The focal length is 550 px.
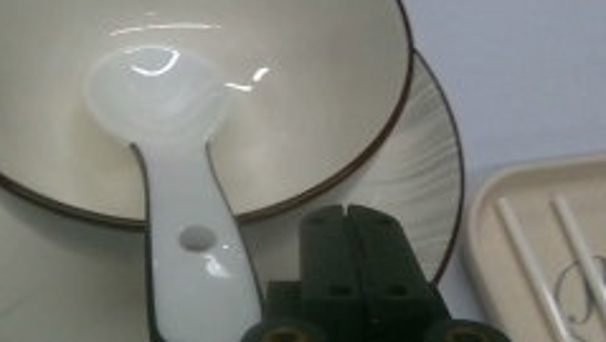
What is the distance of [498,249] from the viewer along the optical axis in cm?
19.4

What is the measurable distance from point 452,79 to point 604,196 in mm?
78

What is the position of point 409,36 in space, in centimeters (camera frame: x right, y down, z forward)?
(2.6, -3.3, 14.1)

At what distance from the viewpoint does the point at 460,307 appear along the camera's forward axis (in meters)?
0.182

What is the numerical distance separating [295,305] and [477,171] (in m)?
0.155

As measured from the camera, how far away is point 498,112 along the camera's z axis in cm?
23.8

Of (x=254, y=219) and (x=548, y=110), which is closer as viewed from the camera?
(x=254, y=219)

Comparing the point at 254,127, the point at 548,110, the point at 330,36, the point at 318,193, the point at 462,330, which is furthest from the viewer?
the point at 548,110

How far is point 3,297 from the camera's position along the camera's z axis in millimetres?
146

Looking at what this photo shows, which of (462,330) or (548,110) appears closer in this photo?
(462,330)

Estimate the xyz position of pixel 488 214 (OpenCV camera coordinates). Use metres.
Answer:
(0.067, 0.016, 0.201)

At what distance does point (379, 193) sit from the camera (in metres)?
0.191

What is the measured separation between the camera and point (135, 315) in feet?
0.482

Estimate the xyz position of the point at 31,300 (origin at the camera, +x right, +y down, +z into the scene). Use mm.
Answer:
(-75, 36, 148)

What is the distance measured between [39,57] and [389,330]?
13.3 centimetres

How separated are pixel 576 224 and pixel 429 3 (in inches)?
4.94

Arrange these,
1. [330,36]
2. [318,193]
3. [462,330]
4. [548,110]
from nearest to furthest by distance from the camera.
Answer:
[462,330] < [318,193] < [330,36] < [548,110]

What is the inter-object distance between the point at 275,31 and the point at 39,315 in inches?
4.43

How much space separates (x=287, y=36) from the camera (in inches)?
7.19

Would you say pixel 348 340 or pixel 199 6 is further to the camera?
pixel 199 6

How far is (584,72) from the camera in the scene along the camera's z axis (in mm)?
264

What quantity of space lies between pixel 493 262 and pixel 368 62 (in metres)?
0.087

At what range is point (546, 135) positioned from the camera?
0.237 meters
